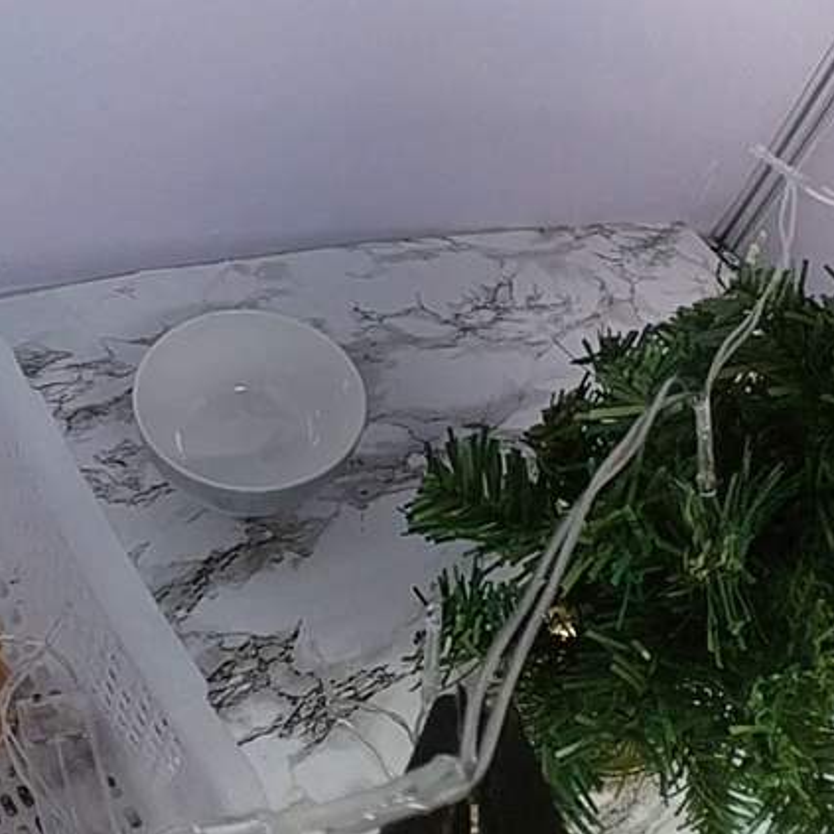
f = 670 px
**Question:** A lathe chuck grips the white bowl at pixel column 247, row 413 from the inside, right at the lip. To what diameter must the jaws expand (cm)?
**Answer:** 11 cm

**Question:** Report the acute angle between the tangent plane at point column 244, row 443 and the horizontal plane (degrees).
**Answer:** 14°

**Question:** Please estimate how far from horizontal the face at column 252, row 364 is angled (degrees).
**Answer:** 52°

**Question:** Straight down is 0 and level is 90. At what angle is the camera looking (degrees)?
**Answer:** 41°

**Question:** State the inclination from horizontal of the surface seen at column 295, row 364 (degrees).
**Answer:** 54°

